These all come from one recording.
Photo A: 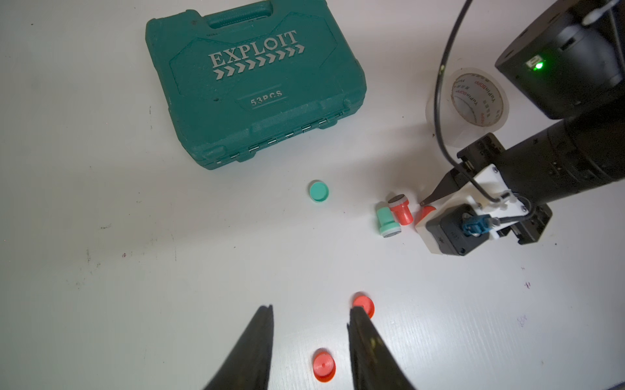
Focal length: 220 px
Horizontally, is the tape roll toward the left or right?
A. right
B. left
A
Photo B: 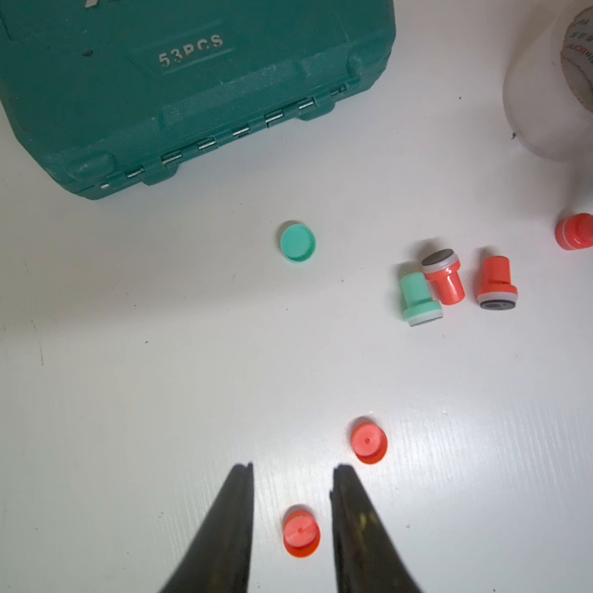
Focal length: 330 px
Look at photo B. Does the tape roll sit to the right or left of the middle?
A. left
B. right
B
